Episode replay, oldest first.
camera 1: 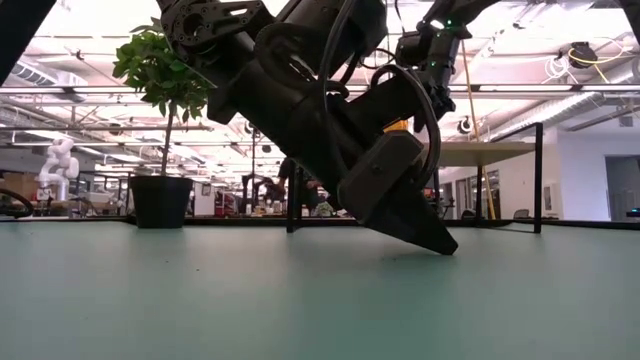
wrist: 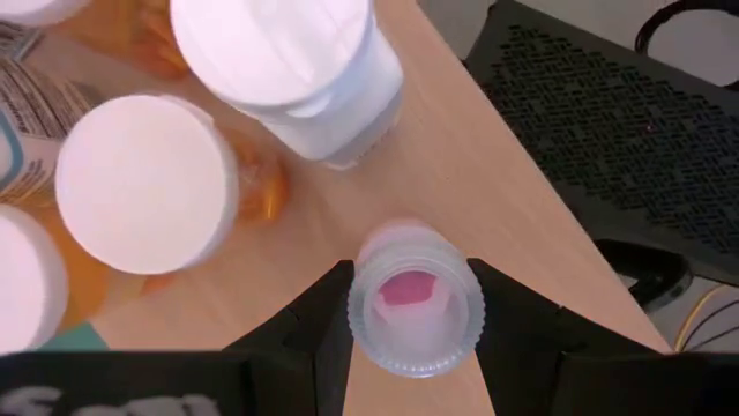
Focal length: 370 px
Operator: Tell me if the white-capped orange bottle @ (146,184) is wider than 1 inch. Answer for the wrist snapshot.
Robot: Yes
